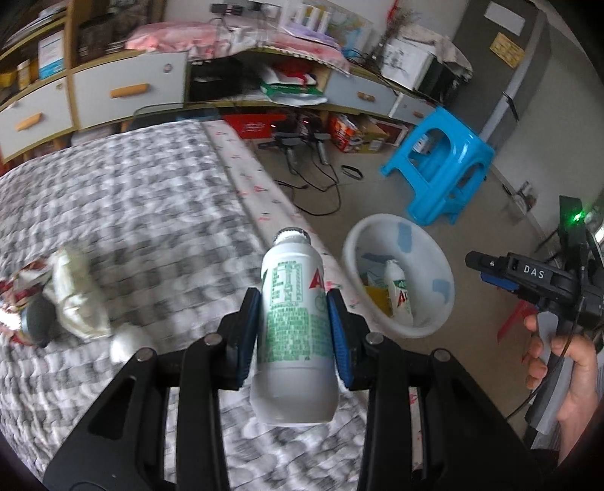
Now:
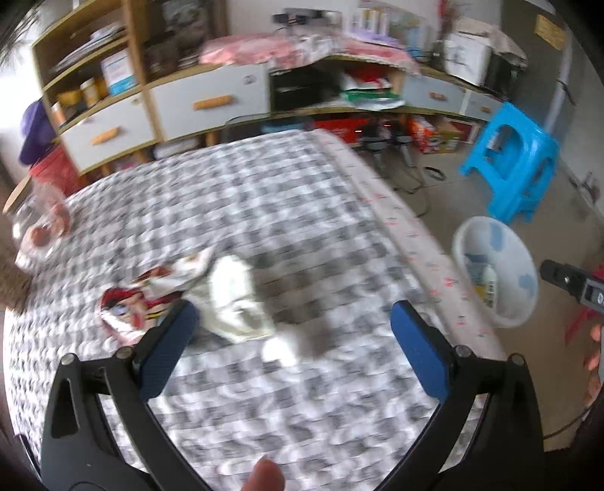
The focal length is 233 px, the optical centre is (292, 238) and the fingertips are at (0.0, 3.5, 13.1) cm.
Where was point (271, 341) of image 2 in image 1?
[115, 342]
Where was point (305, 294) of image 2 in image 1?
[155, 294]
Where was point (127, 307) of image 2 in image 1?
[4, 299]
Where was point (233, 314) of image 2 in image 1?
[71, 310]
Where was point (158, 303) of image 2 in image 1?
[23, 296]
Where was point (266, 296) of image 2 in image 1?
[115, 294]
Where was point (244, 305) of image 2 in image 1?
[76, 302]
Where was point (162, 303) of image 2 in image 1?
[25, 297]
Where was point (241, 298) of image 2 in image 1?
[72, 294]
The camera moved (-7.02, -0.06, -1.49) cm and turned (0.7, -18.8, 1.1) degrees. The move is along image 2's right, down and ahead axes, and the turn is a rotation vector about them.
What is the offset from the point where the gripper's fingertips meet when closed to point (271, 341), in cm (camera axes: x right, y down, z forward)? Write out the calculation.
Match in image 1: (115, 342)
Lens distortion: too large to triangulate
Depth by eye ≈ 17.8 cm
Right of the camera ≈ -1.7 cm
Down from the camera ≈ 8.5 cm
Offset = (right, down, depth) − fingertips = (-1.7, 8.5, 17.8) − (0.0, 3.5, 13.1) = (-1.7, 5.0, 4.7) cm
If I closed now, would that point be between the fingertips? no
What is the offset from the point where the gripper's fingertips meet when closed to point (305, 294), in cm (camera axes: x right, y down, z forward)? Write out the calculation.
Match in image 1: (155, 294)
Lens distortion: too large to triangulate
Depth by eye ≈ 21.6 cm
Right of the camera = (x − centre x) × depth ÷ focal length = (305 − 292) × 21.6 ÷ 233 = 1.2 cm
Down from the camera = (y − centre y) × depth ÷ focal length = (294 − 238) × 21.6 ÷ 233 = 5.2 cm
Offset = (right, down, depth) − fingertips = (1.2, 5.2, 21.6) − (0.0, 3.5, 13.1) = (1.2, 1.7, 8.5) cm
If I closed now, would that point be between the fingertips? no
